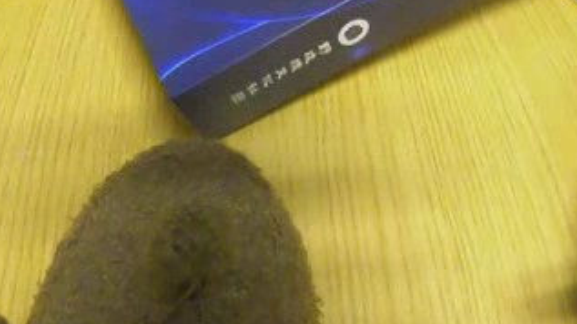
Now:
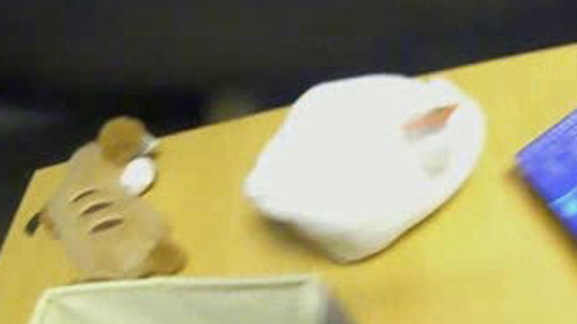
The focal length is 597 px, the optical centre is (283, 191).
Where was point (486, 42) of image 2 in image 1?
out of view
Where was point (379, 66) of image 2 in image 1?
out of view
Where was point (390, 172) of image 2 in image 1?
out of view
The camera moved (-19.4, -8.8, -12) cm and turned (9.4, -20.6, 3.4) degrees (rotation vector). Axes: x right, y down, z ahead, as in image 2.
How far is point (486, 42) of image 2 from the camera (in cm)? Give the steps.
Same point in image 1: out of view, so can't triangulate
Depth ≈ 65.0 cm
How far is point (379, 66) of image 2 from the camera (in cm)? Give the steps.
Same point in image 1: out of view, so can't triangulate
Depth ≈ 68.5 cm
